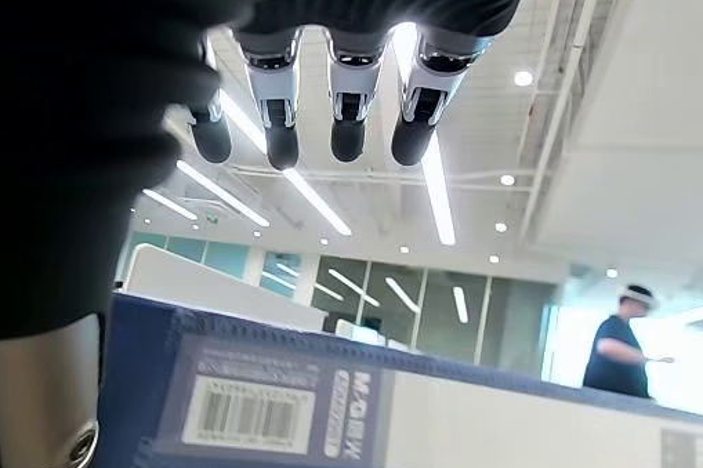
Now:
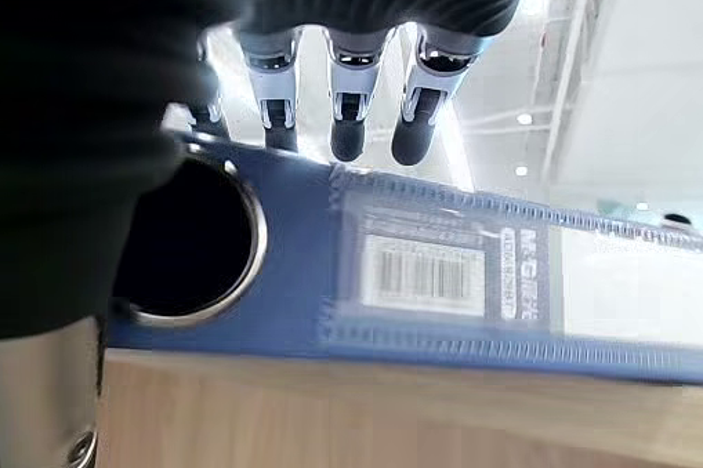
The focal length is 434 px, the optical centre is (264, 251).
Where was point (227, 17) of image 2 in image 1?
on the gripper
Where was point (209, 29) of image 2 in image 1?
on the gripper
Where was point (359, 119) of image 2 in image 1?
on the gripper
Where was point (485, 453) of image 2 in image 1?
out of view
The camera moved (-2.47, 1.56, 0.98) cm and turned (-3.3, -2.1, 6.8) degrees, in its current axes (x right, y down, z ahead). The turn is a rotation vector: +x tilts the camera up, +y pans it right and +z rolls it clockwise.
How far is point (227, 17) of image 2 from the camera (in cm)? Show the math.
Match in image 1: it moves with the camera, so can't triangulate
Depth ≈ 6.6 cm
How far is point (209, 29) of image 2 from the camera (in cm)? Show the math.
Match in image 1: it moves with the camera, so can't triangulate
Depth ≈ 6.4 cm
